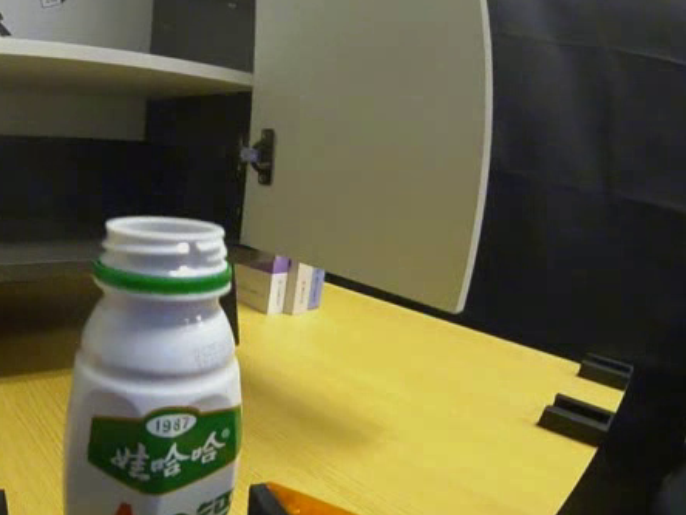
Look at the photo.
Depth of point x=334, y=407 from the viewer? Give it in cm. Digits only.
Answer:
46.8
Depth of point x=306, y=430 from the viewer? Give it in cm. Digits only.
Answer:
41.5
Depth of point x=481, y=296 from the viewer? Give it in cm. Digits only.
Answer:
101.5
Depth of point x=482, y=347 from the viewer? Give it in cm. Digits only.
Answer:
73.2
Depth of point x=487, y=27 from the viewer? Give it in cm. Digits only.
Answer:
34.1
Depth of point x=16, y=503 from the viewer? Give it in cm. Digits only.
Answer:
23.1
